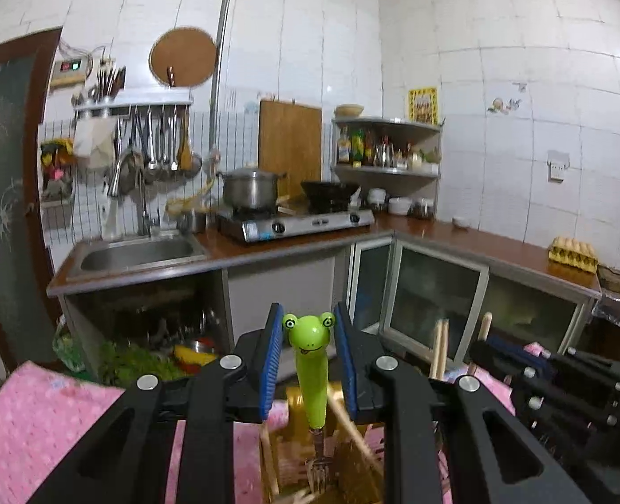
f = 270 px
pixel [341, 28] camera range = 1.494 meters
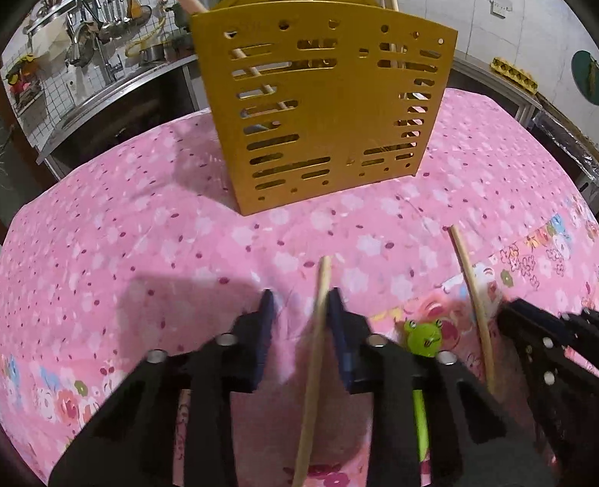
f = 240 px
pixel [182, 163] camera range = 0.191 meters
